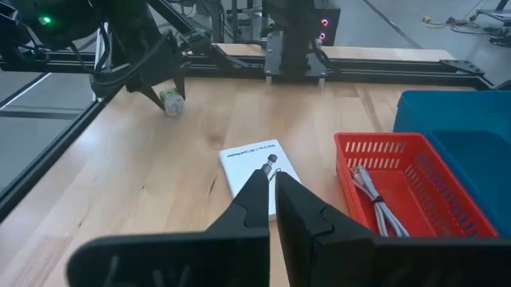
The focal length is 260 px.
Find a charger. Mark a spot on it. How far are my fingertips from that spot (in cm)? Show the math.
Where the fingertips would meet: pixel (280, 188), depth ≈ 10.9 cm
Charger: pixel (172, 103), depth ≈ 43.4 cm
Forward = object depth - fingertip depth = 43.4 - 10.9 = 32.5 cm
Right of the fingertips ≈ -14.9 cm
Down from the fingertips ≈ -8.7 cm
Distance = √(forward² + right² + down²) = √(32.5² + (-14.9)² + (-8.7)²) = 36.8 cm
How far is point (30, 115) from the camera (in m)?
1.838
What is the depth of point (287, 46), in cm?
50.4
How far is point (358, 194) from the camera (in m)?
0.318
